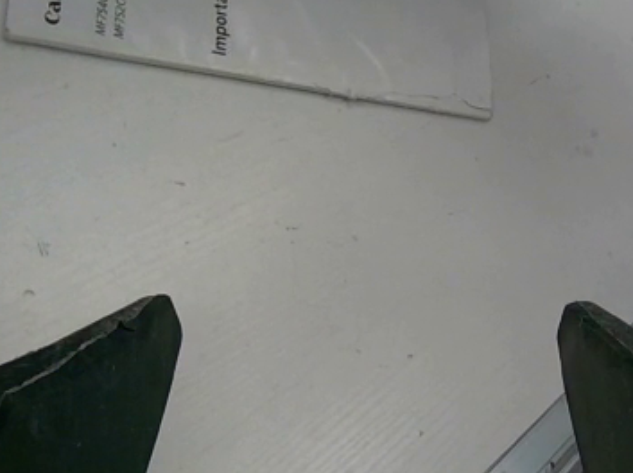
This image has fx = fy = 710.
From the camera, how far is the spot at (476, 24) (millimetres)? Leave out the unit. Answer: 427
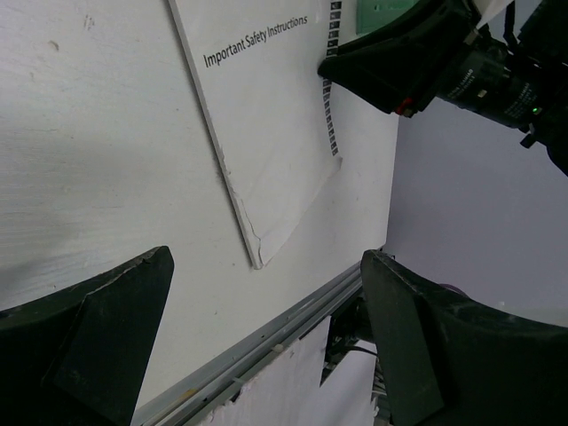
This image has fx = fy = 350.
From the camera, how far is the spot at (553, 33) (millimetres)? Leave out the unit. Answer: 282
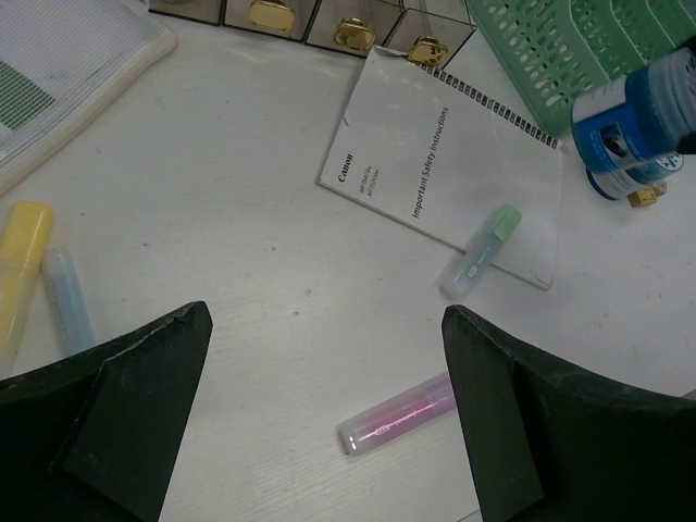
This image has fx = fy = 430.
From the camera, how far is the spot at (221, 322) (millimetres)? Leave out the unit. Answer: 312
